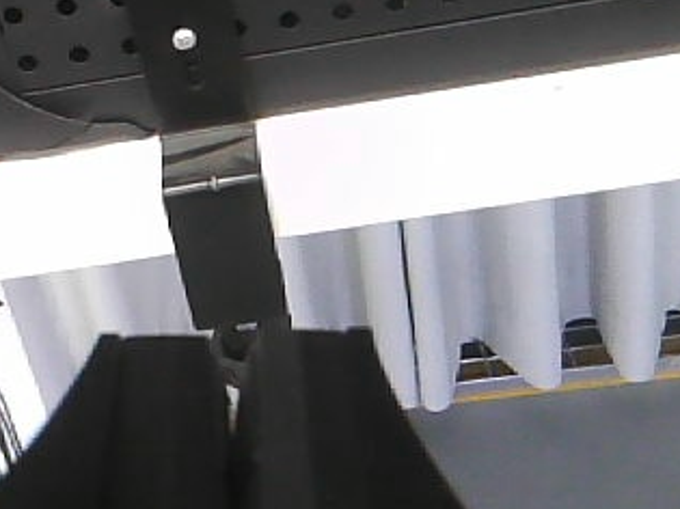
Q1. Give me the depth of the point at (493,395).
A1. approx. 1.407 m

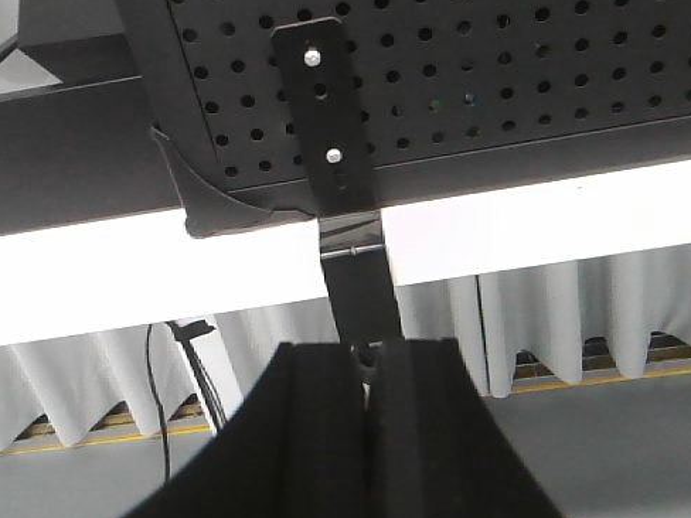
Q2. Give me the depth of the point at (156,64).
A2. approx. 0.298 m

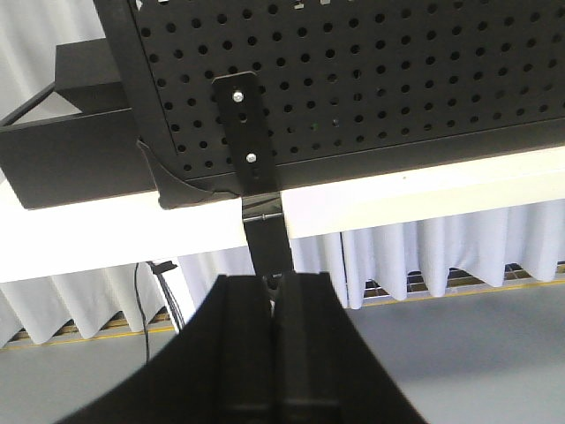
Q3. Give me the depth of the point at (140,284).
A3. approx. 1.336 m

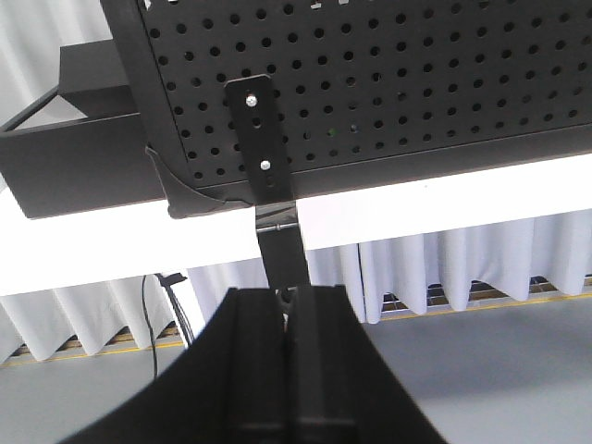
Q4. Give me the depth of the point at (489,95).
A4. approx. 0.301 m

